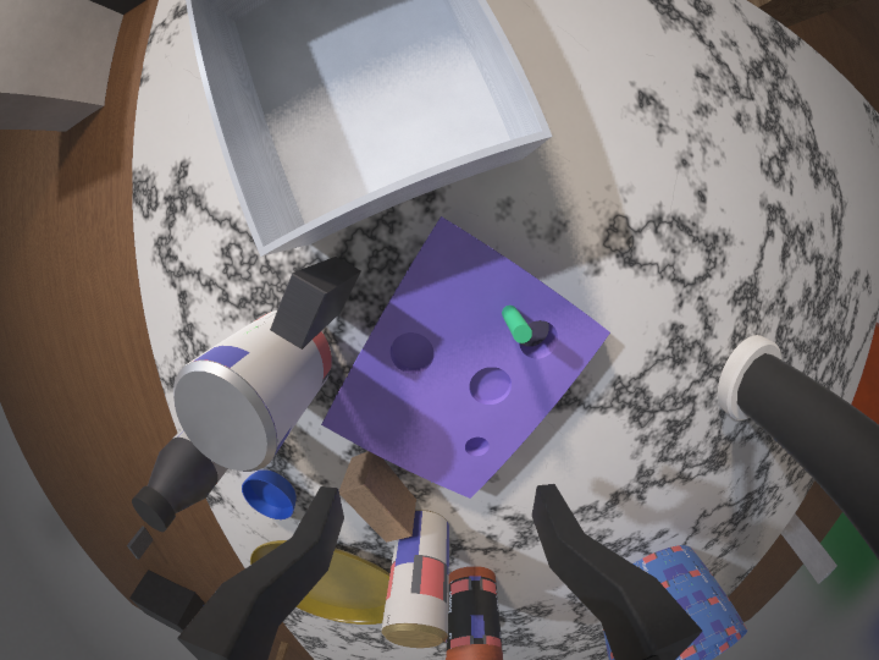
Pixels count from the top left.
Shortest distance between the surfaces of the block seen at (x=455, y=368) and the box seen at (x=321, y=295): 1 inch
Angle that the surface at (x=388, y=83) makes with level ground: 0°
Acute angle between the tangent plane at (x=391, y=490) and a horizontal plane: 90°
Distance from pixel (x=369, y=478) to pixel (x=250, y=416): 5 inches
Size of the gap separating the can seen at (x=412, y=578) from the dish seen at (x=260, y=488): 4 inches
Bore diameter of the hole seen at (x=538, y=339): 1 inch
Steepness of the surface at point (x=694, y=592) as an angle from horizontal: 86°
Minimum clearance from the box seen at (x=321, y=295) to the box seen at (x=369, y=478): 5 inches
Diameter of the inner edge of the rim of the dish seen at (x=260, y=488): 2 inches
